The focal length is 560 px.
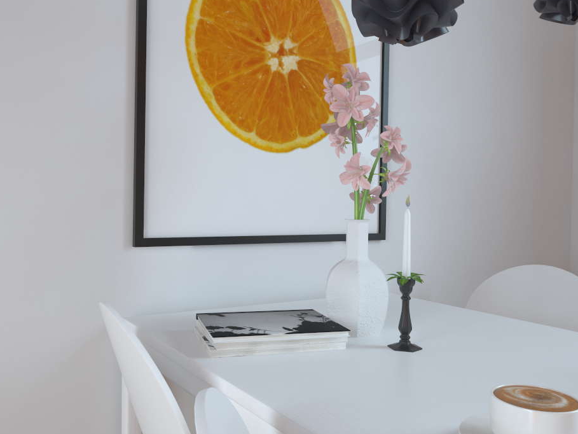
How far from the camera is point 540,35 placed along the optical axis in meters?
2.21

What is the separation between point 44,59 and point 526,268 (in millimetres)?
1458

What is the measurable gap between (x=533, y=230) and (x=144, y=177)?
1579 millimetres

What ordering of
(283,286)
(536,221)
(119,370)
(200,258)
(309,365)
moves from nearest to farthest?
(309,365), (119,370), (200,258), (283,286), (536,221)

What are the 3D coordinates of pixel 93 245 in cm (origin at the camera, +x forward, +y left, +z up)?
(129, 45, -7)

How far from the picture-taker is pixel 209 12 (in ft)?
4.65

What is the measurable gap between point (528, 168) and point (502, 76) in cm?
37

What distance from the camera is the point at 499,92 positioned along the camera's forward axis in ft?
6.82

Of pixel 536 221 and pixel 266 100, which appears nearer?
pixel 266 100

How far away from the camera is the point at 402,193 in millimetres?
1825

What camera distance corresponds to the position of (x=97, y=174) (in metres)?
1.29

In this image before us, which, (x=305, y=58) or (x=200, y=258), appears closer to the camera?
(x=200, y=258)

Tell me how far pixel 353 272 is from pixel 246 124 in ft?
1.77

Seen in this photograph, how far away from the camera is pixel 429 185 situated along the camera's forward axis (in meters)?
1.89

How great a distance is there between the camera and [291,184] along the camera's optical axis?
1.57m

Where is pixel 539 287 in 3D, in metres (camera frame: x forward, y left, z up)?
(1.70, -0.74, -0.21)

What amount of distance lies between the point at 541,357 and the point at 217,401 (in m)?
0.71

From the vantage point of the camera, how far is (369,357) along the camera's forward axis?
40.0 inches

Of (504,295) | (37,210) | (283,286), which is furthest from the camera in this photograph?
(504,295)

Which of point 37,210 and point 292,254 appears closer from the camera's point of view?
point 37,210

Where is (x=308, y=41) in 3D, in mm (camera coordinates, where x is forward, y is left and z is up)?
(1589, -54, 496)

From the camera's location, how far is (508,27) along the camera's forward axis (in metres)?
2.10

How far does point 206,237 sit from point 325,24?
711 millimetres
